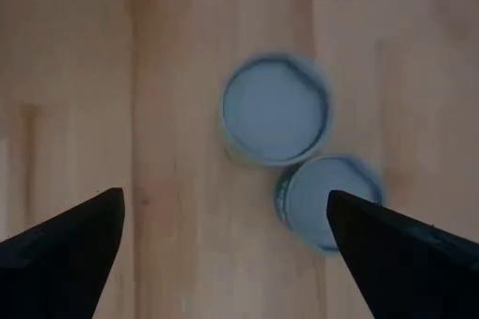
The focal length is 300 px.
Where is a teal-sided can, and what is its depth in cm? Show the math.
Location: (331, 173)
Edges: (292, 231), (361, 159)
Apparent size = √((361 − 292)² + (231 − 159)²) = 100 px
Physical size ≈ 6.4 cm
Depth = focal length × physical size / apparent size = 300 × 6.4 / 100 = 19.2 cm
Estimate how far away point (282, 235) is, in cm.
22.1
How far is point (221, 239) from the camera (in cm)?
22.1
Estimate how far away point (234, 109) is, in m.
0.174
